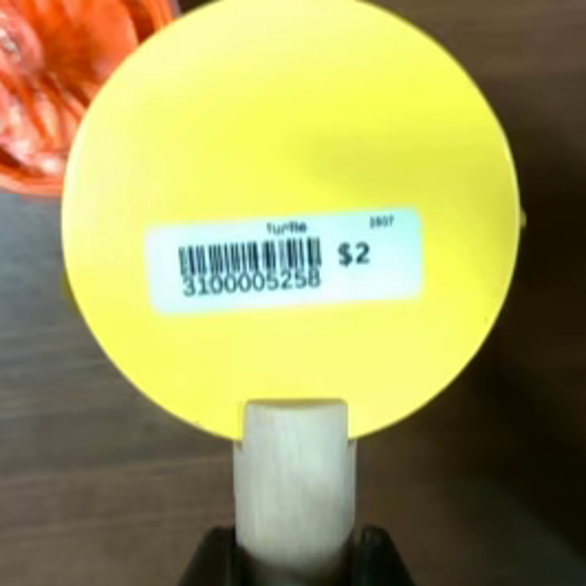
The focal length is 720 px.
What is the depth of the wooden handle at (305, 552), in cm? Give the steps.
Physical span ≈ 1.2 cm
Opposite edges: (245, 552), (346, 552)
Span in the image = 346 − 245 = 101 px
Depth = focal length × physical span ÷ span in the image = 720 × 1.2 ÷ 101 = 8.6 cm
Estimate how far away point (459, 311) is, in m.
0.080
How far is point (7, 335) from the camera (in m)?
0.163
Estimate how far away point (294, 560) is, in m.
0.084
